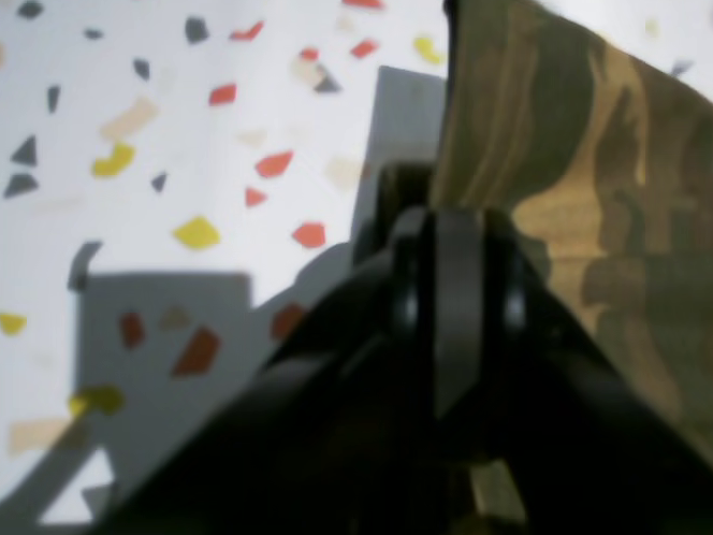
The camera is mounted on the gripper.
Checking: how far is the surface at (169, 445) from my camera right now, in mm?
144 millimeters
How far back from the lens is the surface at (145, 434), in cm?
14.5 centimeters
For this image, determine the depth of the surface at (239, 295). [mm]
156 millimeters
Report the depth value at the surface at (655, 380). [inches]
5.6 inches
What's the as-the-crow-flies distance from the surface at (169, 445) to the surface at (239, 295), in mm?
39 millimeters
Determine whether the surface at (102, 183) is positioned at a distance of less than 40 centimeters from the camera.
yes
